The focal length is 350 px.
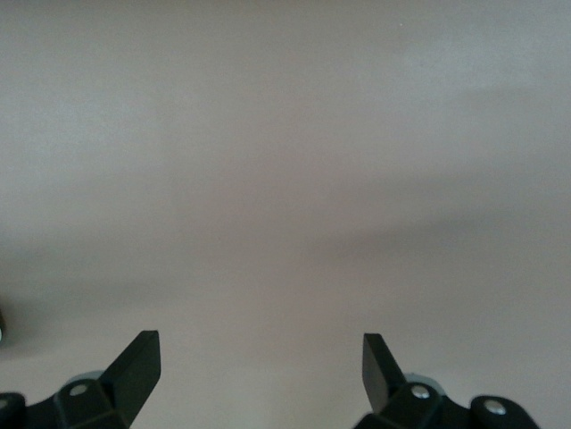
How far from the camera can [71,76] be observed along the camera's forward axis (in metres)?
0.462

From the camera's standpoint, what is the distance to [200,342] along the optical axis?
56.1cm

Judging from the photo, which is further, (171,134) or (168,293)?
(168,293)

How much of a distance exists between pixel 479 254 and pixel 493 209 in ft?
0.248

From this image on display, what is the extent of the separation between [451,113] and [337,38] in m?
0.200

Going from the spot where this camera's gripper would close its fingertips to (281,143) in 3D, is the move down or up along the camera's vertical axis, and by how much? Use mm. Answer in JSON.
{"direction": "up", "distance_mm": 164}

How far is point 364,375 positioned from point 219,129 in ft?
1.363

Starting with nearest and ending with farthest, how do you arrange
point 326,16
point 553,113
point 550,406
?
point 326,16 → point 553,113 → point 550,406

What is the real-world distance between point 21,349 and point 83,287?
0.149 metres

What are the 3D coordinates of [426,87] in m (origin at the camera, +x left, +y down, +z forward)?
(-0.202, -0.186, 0.497)

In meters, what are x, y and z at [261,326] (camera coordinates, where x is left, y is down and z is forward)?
(0.042, 0.180, 0.562)

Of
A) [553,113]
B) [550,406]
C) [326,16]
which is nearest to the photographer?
[326,16]

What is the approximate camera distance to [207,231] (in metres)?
0.521

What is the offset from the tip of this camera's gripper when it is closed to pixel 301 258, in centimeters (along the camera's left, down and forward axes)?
(-3.2, 0.7, 37.7)

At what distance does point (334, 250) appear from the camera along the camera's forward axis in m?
0.542

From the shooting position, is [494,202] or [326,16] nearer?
[326,16]

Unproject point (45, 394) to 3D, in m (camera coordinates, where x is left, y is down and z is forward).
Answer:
(0.397, 0.293, 0.563)

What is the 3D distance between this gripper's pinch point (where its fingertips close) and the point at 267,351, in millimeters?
443

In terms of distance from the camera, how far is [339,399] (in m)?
0.605

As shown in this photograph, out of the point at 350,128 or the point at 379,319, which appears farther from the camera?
the point at 379,319

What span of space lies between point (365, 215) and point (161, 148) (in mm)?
317

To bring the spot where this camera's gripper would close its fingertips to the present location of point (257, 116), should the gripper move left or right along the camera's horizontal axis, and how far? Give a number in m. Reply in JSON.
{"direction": "left", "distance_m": 0.032}

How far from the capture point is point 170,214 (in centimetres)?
51.2

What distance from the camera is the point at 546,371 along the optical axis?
2.039 ft

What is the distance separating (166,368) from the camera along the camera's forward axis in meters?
0.568

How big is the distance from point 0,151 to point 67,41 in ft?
0.588

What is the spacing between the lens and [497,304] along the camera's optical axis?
584mm
